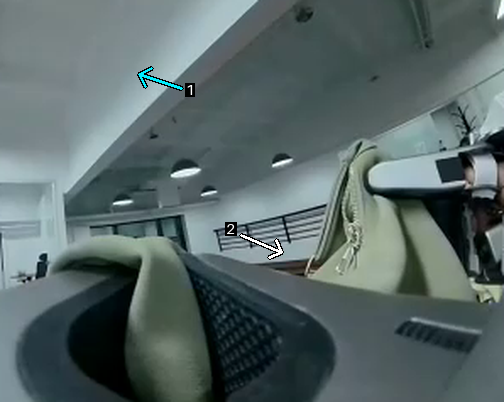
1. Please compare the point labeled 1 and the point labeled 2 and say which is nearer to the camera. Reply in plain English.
The closer one is the point labeled 1.
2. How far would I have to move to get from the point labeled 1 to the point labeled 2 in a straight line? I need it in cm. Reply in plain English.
I get 679 cm.
